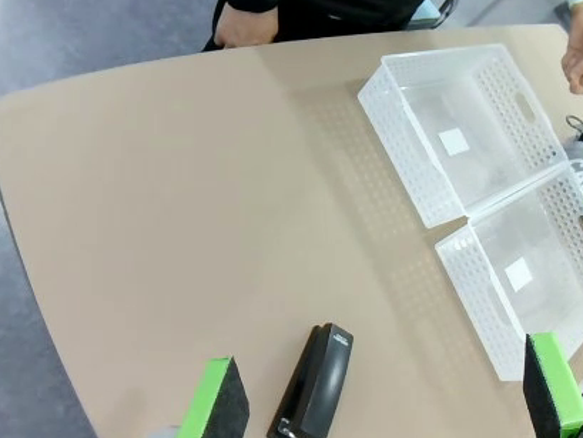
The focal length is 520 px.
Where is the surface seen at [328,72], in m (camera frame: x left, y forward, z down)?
(-0.045, 0.632, -0.185)

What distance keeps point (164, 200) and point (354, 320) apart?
0.740 ft

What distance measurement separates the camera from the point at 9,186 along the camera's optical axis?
412 millimetres

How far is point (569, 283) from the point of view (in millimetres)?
717

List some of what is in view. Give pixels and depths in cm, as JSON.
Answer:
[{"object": "small black desk stapler", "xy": [314, 384], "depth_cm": 42.6}]

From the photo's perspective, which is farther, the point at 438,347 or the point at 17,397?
the point at 17,397

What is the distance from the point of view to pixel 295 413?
42.1 cm

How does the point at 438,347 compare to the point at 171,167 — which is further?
the point at 438,347

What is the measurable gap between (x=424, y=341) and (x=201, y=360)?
0.837 feet

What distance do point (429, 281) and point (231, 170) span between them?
0.263 meters

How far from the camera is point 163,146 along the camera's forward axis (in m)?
0.496

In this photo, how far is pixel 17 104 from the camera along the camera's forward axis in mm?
437

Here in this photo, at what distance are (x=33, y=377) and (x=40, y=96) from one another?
0.919m

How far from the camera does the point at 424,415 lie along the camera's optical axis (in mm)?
520

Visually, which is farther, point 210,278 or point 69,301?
point 210,278

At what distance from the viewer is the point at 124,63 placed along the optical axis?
152.7 cm

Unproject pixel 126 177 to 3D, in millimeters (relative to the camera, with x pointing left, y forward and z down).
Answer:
(155, 467, -38)

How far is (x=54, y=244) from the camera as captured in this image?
415 mm
